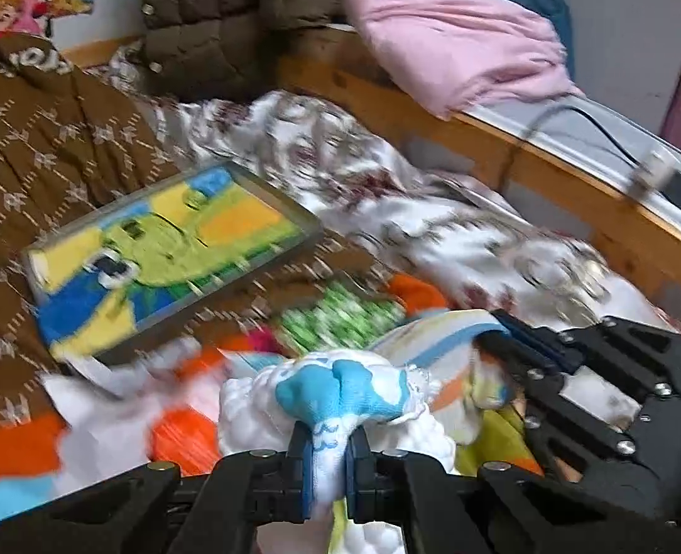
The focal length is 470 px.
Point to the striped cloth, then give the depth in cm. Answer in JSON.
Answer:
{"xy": [442, 330], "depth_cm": 26.2}

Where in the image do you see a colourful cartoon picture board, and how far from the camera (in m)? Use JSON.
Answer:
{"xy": [166, 258], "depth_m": 0.607}

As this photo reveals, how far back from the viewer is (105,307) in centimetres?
53.4

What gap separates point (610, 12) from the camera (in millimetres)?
2218

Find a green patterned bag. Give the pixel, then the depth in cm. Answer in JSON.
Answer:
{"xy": [342, 315], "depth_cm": 49.5}

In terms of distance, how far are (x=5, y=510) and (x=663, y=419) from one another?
1.611 feet

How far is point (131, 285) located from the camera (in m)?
0.565

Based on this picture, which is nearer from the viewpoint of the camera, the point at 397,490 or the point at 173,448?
the point at 397,490

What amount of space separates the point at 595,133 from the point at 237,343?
609 millimetres

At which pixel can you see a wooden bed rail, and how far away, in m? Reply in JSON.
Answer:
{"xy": [575, 200], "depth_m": 0.563}

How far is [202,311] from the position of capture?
1.742 ft

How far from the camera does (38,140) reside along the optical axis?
0.616 m

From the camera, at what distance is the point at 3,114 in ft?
1.972

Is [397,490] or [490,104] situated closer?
[397,490]

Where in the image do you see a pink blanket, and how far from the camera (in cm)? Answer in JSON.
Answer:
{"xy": [456, 44], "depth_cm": 66.0}

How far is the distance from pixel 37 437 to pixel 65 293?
227mm

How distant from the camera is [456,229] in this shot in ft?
1.874

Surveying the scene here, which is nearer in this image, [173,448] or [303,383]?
[303,383]

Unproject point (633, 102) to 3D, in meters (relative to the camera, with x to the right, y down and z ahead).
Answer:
(1.829, -1.135, 2.398)

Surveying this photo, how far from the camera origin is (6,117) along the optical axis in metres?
0.601

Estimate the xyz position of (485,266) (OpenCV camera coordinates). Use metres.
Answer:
(0.170, -0.014, 0.539)

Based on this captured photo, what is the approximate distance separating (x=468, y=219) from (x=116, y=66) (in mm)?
906
